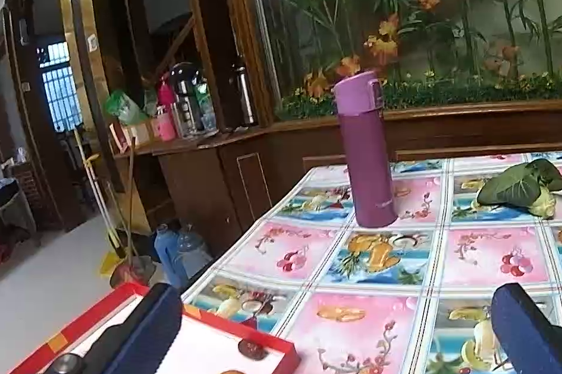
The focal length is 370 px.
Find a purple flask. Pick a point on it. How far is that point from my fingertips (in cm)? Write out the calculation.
Where the fingertips would meet: pixel (338, 284), depth ≈ 12.9 cm
Purple flask: pixel (357, 93), depth ≈ 46.2 cm
Ahead = object depth - fingertip depth = 46.2 - 12.9 = 33.3 cm
Right of the fingertips ≈ 2.8 cm
Down from the fingertips ≈ -15.3 cm
Total distance = √(ahead² + right² + down²) = √(33.3² + 2.8² + (-15.3)²) = 36.8 cm
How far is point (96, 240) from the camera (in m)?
2.608
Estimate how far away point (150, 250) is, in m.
2.045
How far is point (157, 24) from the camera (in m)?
4.472
